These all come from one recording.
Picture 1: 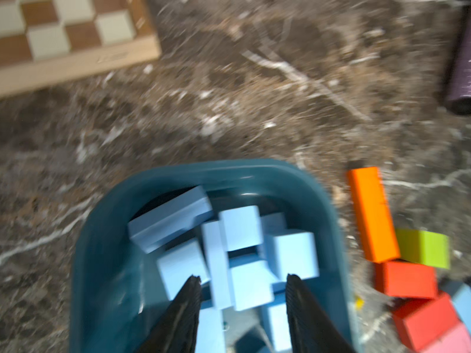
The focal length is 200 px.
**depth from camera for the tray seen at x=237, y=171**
around 14.0 centimeters

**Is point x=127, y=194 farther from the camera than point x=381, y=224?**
nope

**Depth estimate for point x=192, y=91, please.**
around 20.6 centimeters

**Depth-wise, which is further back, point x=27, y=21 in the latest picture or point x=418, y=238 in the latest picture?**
point x=418, y=238 in the latest picture

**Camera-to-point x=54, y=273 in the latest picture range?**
around 16.4 centimeters

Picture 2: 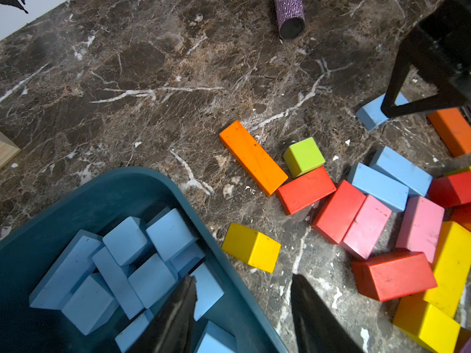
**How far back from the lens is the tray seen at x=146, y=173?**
around 16.3 centimeters

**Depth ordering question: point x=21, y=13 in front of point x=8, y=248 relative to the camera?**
nope

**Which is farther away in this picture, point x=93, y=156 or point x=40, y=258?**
point x=93, y=156

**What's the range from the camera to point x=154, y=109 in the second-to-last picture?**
around 19.7 centimeters

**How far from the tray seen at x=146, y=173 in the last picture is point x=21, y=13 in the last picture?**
around 36.6 centimeters

